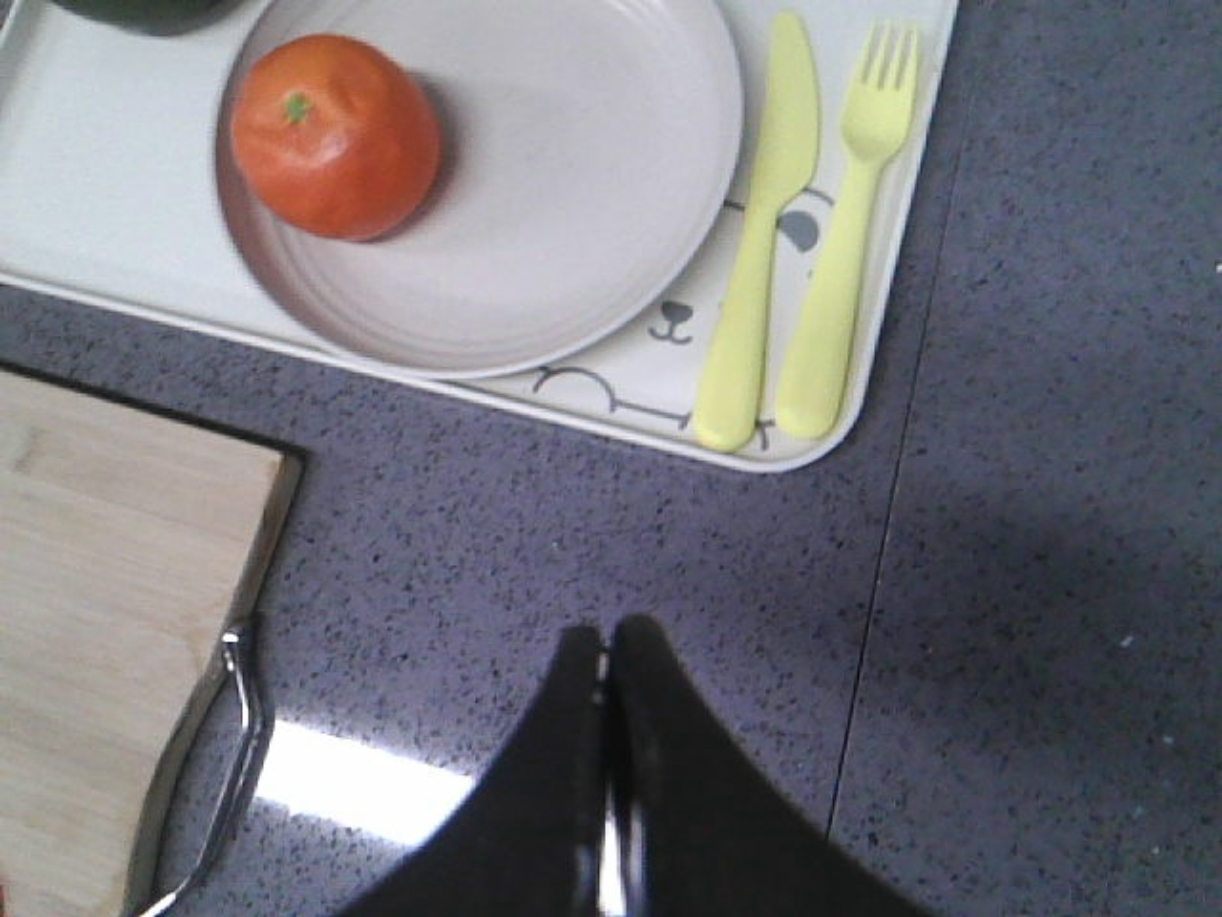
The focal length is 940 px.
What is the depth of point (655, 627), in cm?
11.2
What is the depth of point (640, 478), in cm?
33.7
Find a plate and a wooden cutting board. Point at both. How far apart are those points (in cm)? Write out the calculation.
Plate: at (592, 113), depth ≈ 37.1 cm
Wooden cutting board: at (142, 516), depth ≈ 34.1 cm
Gap across the image ≈ 22.4 cm
Depth gap = 37.1 - 34.1 = 3.0 cm
Straight-line distance = √(gap across the image² + depth gap²) = √(22.4² + 3.0²) = 22.6 cm
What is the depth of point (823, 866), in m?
0.07
